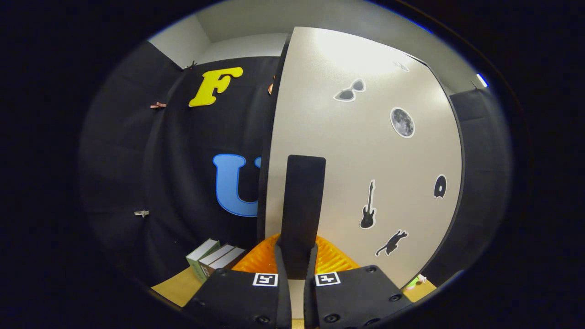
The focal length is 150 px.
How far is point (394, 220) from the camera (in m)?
0.141
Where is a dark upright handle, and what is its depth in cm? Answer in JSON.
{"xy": [301, 205], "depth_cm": 10.9}
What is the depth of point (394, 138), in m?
0.146
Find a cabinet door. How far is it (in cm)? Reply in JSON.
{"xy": [365, 151], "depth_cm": 14.8}
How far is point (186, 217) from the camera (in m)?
0.585
